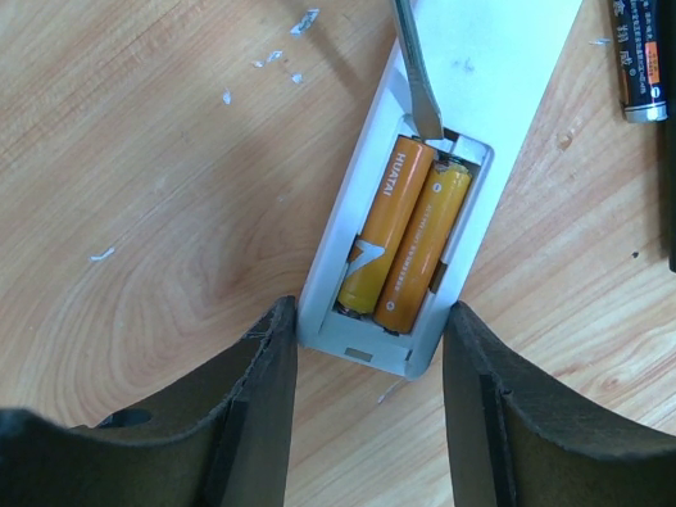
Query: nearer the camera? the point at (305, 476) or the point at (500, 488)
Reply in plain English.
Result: The point at (500, 488), it seems.
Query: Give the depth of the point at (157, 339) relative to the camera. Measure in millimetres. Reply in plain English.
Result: I'd say 154 millimeters.
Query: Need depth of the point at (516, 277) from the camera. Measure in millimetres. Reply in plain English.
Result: 156 millimeters or so.
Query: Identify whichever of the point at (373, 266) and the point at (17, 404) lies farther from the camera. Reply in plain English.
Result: The point at (17, 404) is the more distant one.
